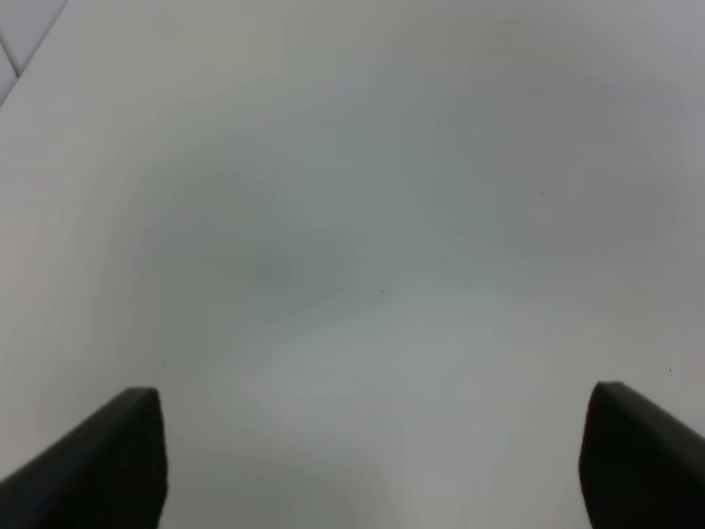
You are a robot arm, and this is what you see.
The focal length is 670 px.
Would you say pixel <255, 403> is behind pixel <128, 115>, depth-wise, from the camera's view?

No

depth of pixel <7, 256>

37.5 centimetres

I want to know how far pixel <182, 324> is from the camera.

35.8 centimetres

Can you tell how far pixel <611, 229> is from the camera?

41.0 centimetres

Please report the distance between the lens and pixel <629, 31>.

52.3 centimetres

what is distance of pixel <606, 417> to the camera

11.3 centimetres

